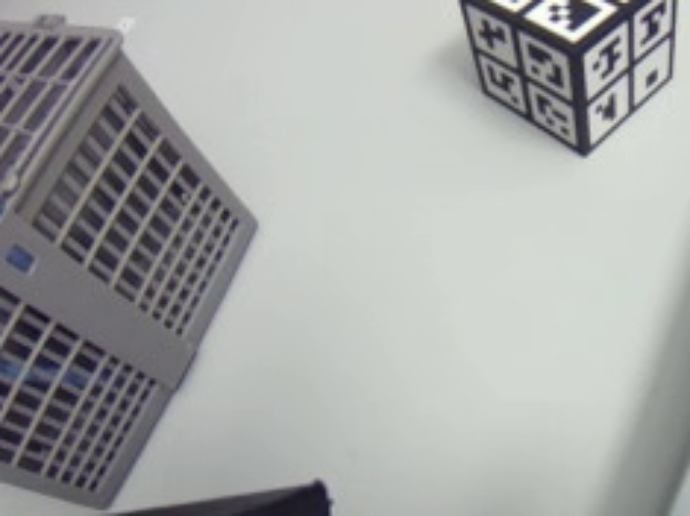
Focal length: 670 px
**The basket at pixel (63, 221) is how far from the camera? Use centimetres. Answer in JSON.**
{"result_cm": 19.9}

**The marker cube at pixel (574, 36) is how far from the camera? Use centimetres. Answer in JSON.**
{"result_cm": 21.0}

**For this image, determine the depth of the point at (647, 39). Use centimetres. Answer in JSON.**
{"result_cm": 22.8}

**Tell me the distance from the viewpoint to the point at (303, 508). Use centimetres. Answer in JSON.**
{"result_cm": 9.6}

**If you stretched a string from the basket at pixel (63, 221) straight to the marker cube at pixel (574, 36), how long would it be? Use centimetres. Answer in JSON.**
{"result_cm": 17.7}

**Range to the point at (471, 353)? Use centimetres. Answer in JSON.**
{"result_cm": 23.3}

